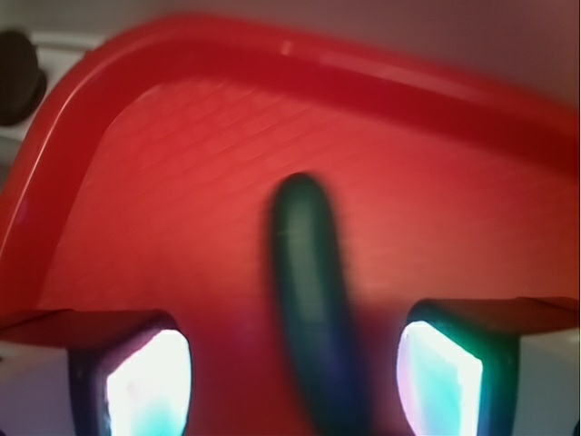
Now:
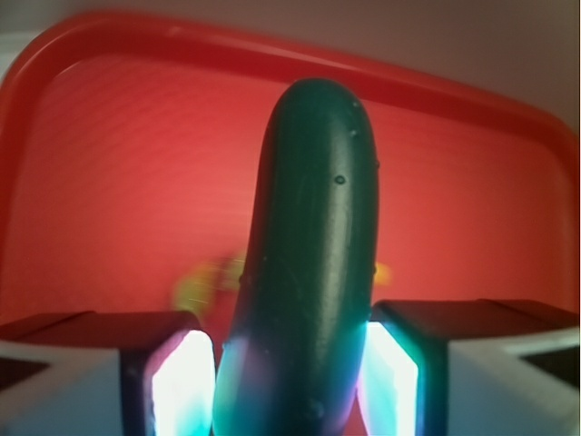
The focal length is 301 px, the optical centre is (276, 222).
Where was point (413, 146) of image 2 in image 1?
out of view
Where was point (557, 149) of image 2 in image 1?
out of view
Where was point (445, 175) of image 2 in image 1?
out of view
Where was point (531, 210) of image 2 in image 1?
out of view
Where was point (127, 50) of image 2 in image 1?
[337, 52]
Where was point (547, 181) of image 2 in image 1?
out of view
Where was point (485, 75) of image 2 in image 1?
out of view
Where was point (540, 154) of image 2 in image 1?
out of view
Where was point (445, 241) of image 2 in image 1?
out of view
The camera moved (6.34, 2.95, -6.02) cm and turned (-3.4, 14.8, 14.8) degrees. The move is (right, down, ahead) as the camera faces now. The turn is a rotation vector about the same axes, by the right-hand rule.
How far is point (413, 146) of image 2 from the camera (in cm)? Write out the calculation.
Same point in image 1: out of view, so can't triangulate
Depth by eye: about 19.9 cm
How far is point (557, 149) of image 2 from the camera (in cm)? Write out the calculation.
Same point in image 1: out of view, so can't triangulate
Depth by eye: about 22.4 cm
